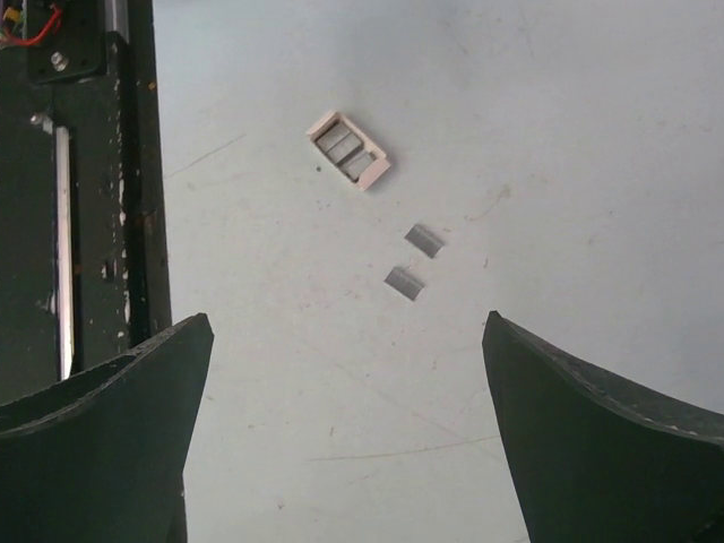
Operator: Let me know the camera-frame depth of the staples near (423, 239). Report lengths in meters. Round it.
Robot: The staples near (423, 239) sits about 0.37 m away.
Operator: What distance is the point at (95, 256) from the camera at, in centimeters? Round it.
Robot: 39 cm from the camera.
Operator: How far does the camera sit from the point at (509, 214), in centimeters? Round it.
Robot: It's roughly 36 cm from the lens.
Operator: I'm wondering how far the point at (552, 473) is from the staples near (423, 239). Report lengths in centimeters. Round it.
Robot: Around 27 cm.
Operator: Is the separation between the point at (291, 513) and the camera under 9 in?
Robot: nope
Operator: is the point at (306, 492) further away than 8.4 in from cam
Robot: yep
